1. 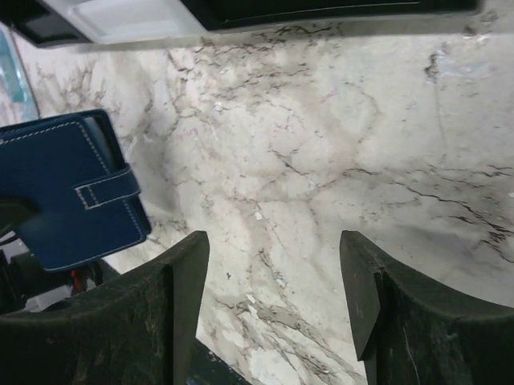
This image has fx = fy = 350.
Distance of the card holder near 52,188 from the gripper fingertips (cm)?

about 15.4 cm

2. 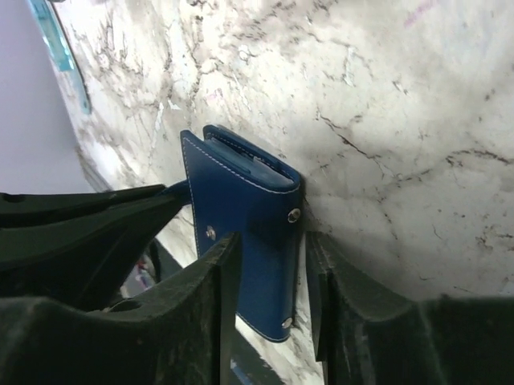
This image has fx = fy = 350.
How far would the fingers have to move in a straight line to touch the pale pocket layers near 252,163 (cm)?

about 3.5 cm

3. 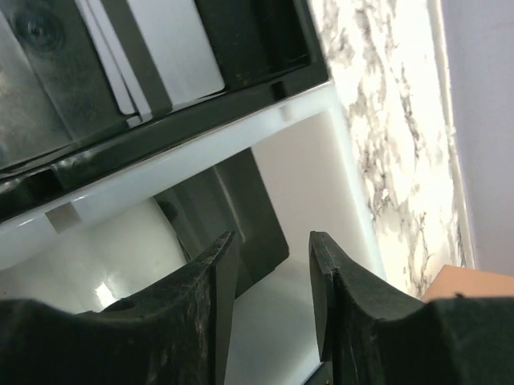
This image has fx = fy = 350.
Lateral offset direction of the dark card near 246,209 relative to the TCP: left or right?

left

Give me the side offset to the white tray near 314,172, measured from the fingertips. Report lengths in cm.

right by 2.0 cm

